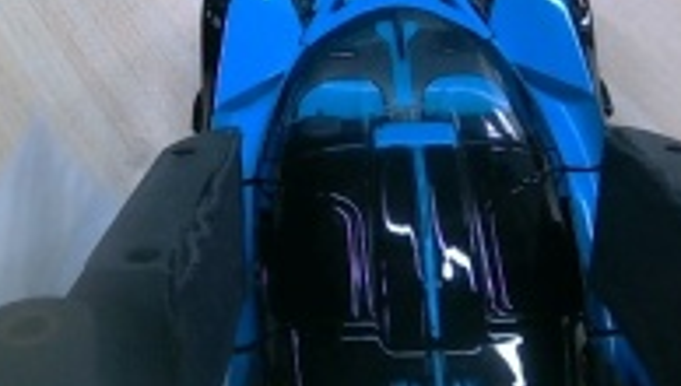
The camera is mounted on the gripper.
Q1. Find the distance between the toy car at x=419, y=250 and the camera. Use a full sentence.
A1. The toy car at x=419, y=250 has a depth from the camera of 97mm.

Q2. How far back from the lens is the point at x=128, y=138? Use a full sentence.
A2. The point at x=128, y=138 has a depth from the camera of 146mm.

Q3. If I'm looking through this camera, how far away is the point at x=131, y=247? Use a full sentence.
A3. Looking through the camera, the point at x=131, y=247 is about 67mm away.

